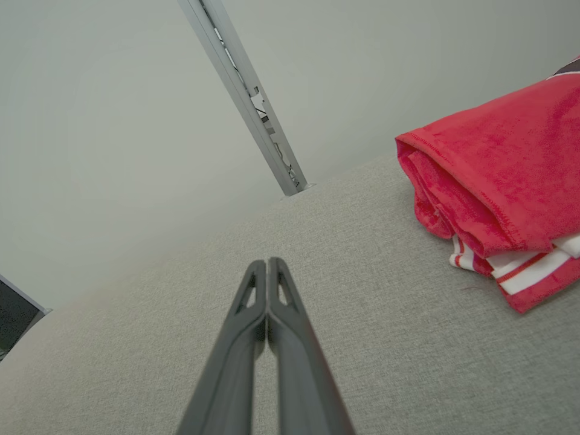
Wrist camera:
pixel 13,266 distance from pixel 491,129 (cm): 124.9
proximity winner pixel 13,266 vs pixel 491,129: pixel 491,129
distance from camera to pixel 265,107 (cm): 70.7
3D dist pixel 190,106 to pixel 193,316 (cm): 53.5
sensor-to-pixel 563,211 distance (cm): 18.5
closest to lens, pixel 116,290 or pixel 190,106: pixel 116,290
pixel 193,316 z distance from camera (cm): 32.2
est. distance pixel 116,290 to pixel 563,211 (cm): 58.5
